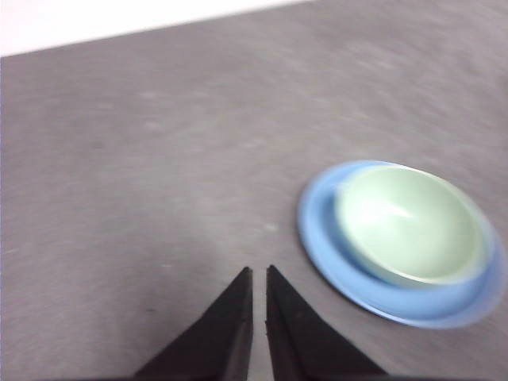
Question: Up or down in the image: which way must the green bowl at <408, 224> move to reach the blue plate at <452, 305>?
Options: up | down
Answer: down

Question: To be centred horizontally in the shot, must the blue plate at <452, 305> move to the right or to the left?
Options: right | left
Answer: left

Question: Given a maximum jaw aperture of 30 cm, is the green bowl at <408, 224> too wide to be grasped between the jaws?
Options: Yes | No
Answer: No

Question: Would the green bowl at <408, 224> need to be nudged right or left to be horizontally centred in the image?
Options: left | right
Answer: left

